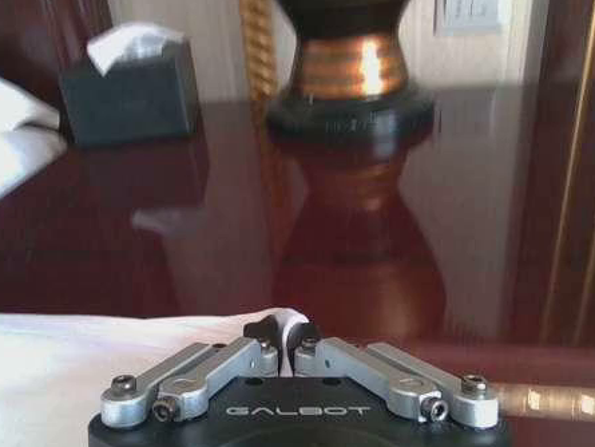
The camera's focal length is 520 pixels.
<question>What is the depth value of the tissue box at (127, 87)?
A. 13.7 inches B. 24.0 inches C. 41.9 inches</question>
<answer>B. 24.0 inches</answer>
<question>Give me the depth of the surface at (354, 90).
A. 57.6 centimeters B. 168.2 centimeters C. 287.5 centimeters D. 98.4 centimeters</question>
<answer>A. 57.6 centimeters</answer>
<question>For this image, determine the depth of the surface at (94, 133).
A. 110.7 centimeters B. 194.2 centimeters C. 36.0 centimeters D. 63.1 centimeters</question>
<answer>D. 63.1 centimeters</answer>
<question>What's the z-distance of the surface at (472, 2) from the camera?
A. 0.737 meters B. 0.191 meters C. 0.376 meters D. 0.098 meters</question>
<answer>A. 0.737 meters</answer>
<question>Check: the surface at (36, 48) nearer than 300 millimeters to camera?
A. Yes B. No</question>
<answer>B. No</answer>
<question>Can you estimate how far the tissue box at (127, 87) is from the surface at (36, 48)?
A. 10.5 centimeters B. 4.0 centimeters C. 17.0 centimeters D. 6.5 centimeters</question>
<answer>C. 17.0 centimeters</answer>
